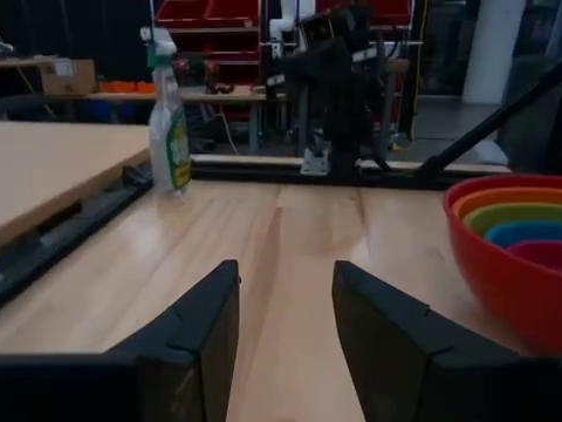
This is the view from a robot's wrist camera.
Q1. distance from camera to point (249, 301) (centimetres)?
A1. Approximately 40.3 centimetres

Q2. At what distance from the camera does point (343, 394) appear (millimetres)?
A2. Approximately 298 millimetres

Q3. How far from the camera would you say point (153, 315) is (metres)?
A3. Approximately 0.378 metres

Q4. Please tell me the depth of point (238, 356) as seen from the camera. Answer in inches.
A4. Approximately 13.0 inches

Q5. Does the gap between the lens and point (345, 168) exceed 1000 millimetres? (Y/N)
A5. N

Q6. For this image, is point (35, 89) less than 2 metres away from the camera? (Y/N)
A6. N

